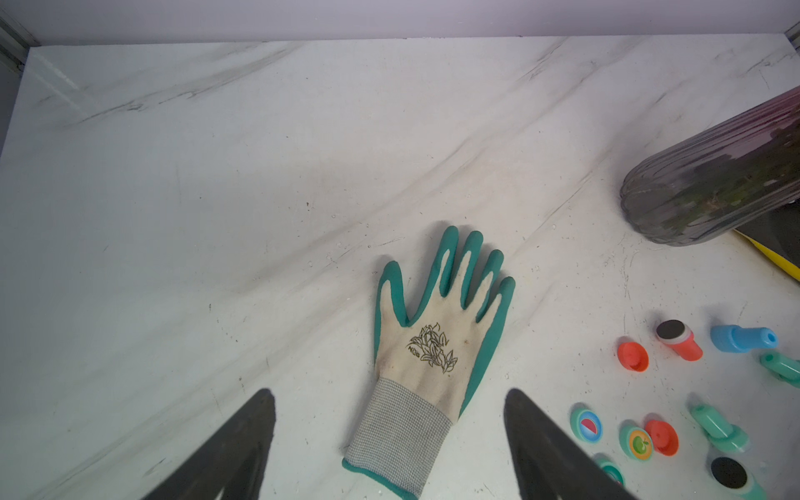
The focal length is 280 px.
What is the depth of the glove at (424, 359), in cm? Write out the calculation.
Actual span ≈ 10.2 cm
Opposite edges: (374, 346), (482, 376)
Span in the image = sqrt((482 - 374)^2 + (376 - 346)^2) = 112 px
Depth = focal length * actual span / span in the image = 280 * 10.2 / 112 = 25.5 cm
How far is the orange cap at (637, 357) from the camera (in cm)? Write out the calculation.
Actual span ≈ 3.2 cm
Opposite edges: (618, 357), (648, 357)
Span in the image = 648 - 618 = 30 px
Depth = focal length * actual span / span in the image = 280 * 3.2 / 30 = 29.9 cm
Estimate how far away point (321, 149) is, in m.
0.320
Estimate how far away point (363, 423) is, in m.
0.233
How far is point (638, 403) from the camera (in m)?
0.273
